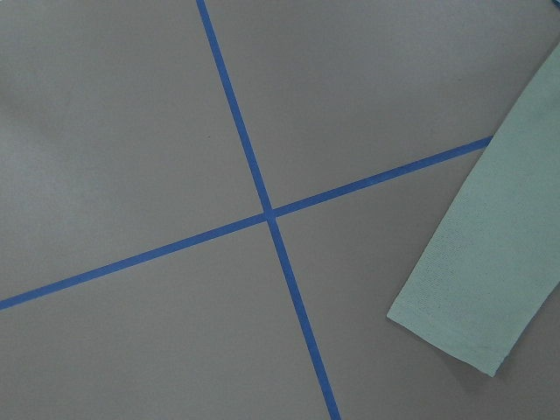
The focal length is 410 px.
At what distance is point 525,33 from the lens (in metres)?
0.476

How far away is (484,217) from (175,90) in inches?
15.26

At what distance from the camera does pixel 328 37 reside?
1.630 feet

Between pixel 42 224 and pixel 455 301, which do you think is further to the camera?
pixel 42 224

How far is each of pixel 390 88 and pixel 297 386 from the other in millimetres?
349

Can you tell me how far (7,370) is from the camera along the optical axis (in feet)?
1.493

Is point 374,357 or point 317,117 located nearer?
point 374,357

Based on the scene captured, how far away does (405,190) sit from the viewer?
45.4cm

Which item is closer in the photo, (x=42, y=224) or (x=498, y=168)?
(x=498, y=168)

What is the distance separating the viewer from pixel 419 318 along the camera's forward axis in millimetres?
428

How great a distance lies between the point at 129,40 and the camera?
519 mm

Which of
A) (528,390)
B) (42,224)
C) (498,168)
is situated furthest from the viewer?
(42,224)

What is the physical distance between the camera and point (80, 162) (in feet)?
1.619

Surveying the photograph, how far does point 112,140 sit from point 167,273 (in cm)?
17.8

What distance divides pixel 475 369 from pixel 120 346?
378 mm

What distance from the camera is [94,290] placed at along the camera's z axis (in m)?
0.463

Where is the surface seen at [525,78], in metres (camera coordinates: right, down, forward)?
(0.282, -0.154, 0.466)

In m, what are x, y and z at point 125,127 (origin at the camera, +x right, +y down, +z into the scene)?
(-0.189, -0.104, 0.497)

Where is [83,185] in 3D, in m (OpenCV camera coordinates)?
(-0.236, -0.032, 0.488)

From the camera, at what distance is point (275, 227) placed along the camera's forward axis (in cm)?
45.9

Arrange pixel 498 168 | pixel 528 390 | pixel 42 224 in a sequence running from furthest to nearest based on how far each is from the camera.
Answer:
pixel 42 224, pixel 498 168, pixel 528 390

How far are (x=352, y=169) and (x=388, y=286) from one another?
136 mm

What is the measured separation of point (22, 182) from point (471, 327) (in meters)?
0.540
